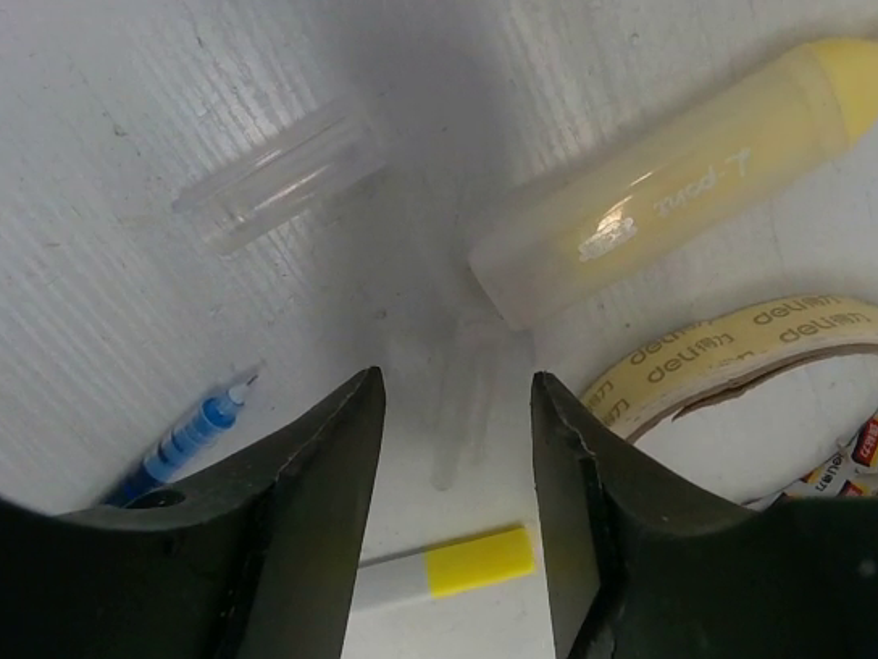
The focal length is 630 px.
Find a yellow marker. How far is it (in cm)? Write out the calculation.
Pixel: (467, 564)
Opposite edges: (434, 548), (447, 596)
Apparent size = √((447 − 434)² + (596 − 548)²) = 50 px
True size ≈ 1.4 cm
Distance from the camera = focal length × true size / apparent size = 630 × 1.4 / 50 = 17.6 cm
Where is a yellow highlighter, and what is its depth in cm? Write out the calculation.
Pixel: (556, 246)
Opposite edges: (693, 110), (744, 207)
Apparent size = √((744 − 693)² + (207 − 110)²) = 110 px
True size ≈ 2.2 cm
Distance from the camera = focal length × true size / apparent size = 630 × 2.2 / 110 = 12.6 cm
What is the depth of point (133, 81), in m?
0.118
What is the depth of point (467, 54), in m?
0.120
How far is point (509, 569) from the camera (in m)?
0.178
